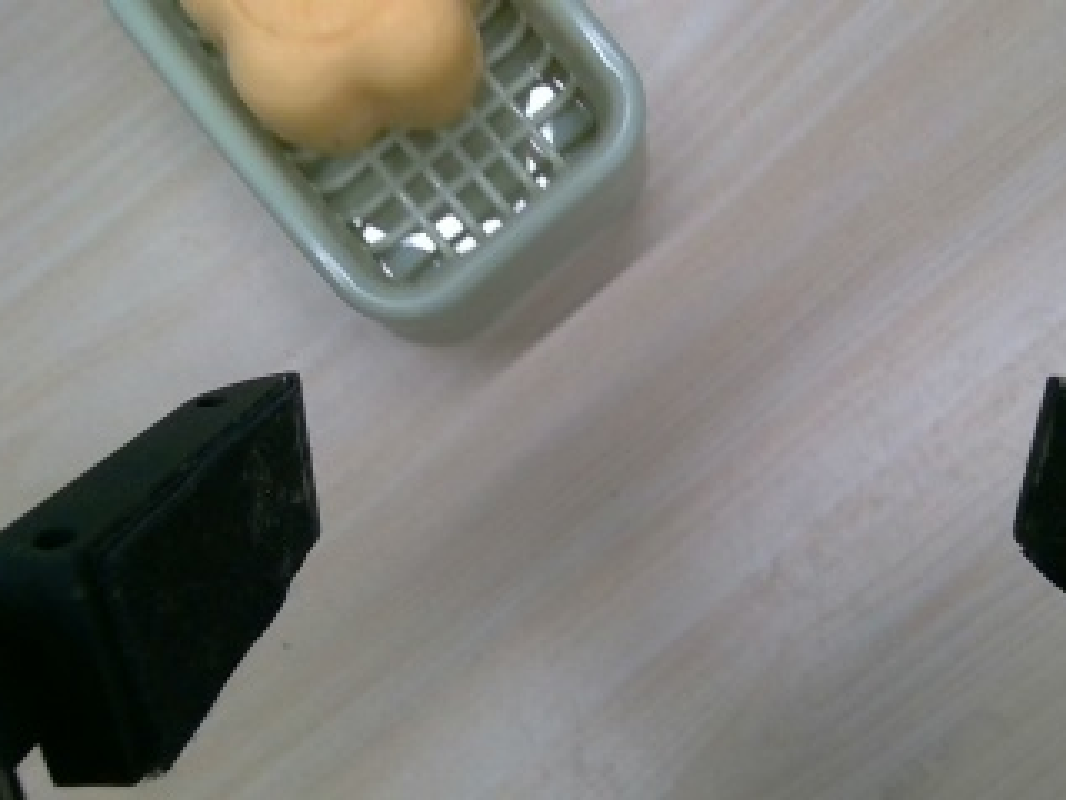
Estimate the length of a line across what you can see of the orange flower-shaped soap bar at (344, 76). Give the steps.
Real span ≈ 5.1 cm
Edges: (231, 76), (481, 76)
Apparent span = 481 - 231 = 250 px
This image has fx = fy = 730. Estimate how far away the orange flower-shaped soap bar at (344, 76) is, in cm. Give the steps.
Distance = focal length * real span / apparent span = 730 * 5.1 / 250 = 14.9 cm
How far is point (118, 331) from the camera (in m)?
0.194
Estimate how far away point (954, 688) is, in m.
0.192
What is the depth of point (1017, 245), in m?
0.194
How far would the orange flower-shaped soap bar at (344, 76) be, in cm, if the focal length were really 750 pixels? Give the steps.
Distance = focal length * real span / apparent span = 750 * 5.1 / 250 = 15.3 cm
